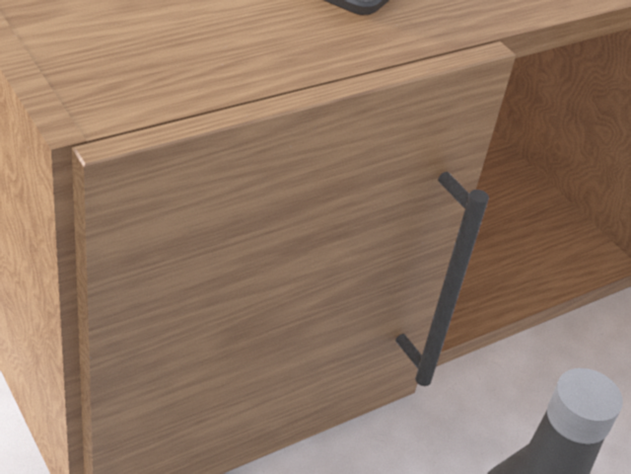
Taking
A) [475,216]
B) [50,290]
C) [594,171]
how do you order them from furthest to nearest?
[594,171] → [475,216] → [50,290]

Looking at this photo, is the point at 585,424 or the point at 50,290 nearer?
the point at 585,424

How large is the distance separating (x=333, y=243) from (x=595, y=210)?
38.3cm

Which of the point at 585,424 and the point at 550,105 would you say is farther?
the point at 550,105

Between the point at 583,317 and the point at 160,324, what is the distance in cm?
41.2

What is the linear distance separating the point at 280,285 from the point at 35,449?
221 mm

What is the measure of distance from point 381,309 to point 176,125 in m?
0.228

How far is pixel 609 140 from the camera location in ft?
2.832

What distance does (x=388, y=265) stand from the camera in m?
0.637

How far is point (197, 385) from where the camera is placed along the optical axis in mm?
613

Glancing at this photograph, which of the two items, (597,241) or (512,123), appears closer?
(597,241)

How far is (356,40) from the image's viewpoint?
55.8cm

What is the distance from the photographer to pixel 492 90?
0.579 m

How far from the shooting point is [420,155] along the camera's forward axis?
583 millimetres

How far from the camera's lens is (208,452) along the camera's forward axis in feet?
2.191

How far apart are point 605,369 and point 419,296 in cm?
21.0

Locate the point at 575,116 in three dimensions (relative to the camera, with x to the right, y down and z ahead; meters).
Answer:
(0.217, -0.101, 0.890)

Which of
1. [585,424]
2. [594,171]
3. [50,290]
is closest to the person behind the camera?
[585,424]

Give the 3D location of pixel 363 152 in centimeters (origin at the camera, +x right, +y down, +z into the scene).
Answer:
(2.5, -4.4, 55.5)

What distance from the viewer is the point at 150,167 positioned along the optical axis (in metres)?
0.481

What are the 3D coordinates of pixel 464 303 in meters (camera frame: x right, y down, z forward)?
(0.115, 0.051, 0.818)

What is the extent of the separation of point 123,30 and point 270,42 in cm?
7.5

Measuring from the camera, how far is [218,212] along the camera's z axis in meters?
0.525
